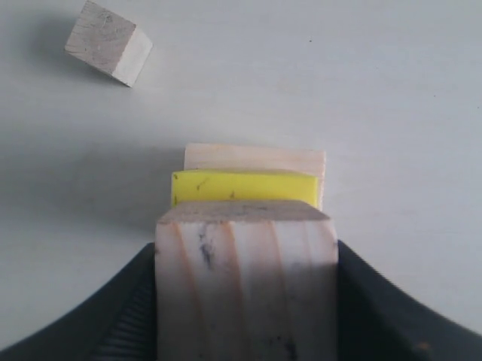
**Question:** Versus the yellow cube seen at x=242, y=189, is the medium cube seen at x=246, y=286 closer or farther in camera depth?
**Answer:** Closer

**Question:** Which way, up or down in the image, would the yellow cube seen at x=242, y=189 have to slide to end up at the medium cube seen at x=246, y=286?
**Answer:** Down

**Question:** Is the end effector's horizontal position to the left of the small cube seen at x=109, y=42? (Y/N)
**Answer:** N

